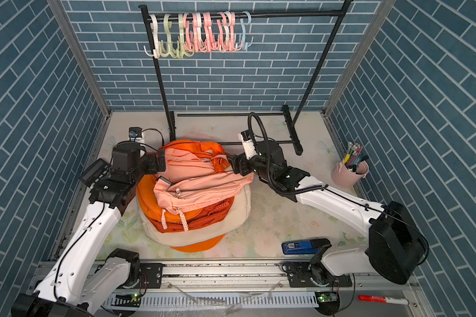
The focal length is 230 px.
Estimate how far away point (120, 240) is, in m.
0.829
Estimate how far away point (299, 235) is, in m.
0.841
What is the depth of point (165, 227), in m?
0.688
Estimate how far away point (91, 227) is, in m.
0.465
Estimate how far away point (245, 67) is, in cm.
106.2
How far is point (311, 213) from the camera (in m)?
0.891
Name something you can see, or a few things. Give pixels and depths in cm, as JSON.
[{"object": "blue black stapler", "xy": [301, 245], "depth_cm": 77.4}, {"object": "black calculator", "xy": [98, 175], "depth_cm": 96.4}, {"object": "white plastic hook", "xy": [155, 54], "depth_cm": 72.3}]
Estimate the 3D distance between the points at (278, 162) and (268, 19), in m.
0.586
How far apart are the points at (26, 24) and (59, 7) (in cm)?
16.4
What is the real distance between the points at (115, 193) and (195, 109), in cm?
80.5
